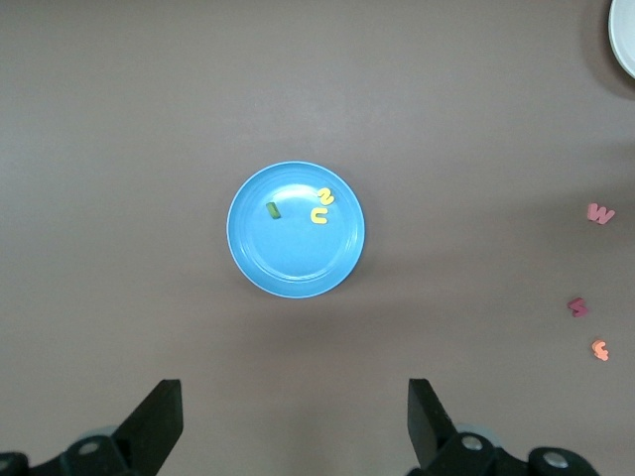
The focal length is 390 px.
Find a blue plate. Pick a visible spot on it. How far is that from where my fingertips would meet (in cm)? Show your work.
Where the fingertips would meet: pixel (296, 387), depth ≈ 16.4 cm
Blue plate: pixel (294, 255), depth ≈ 57.0 cm
Ahead = object depth − fingertip depth = 57.0 − 16.4 = 40.6 cm
Right of the fingertips ≈ -2.9 cm
Down from the fingertips ≈ -4.3 cm
Total distance = √(ahead² + right² + down²) = √(40.6² + (-2.9)² + (-4.3)²) = 40.9 cm
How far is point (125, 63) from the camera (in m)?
0.543
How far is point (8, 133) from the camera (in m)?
0.562
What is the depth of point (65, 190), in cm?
57.3
